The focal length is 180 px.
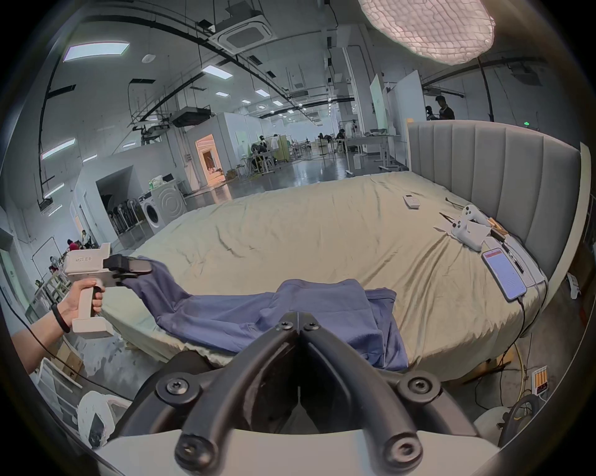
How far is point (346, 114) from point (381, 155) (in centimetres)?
338.2

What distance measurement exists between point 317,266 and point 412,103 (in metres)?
3.266

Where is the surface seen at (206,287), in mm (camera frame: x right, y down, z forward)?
(-259, 139, 443)

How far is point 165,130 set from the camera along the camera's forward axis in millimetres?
5342

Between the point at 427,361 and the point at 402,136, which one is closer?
the point at 427,361

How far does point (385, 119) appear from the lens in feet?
9.585

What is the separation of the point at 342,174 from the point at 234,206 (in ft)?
9.836

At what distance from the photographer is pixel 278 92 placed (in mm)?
5847

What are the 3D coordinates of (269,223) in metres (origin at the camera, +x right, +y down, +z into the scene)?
(-0.118, -0.060, 0.723)

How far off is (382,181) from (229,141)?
23.834ft

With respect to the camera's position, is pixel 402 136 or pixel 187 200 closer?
pixel 402 136

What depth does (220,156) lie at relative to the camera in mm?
6616

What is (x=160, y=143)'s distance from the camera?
555.8cm

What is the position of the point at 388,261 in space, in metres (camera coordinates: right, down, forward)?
(0.218, 0.056, 0.387)

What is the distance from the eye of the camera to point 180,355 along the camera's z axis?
9.69 inches

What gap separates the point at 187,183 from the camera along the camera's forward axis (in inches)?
262.84

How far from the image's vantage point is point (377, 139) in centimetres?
276.9

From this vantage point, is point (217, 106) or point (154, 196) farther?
point (217, 106)

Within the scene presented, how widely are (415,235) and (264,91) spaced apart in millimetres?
8419

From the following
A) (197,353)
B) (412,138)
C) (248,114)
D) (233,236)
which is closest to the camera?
(197,353)

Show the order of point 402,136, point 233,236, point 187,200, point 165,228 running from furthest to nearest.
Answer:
point 187,200, point 402,136, point 165,228, point 233,236

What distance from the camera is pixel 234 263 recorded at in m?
0.519

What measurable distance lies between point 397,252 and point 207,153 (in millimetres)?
8633
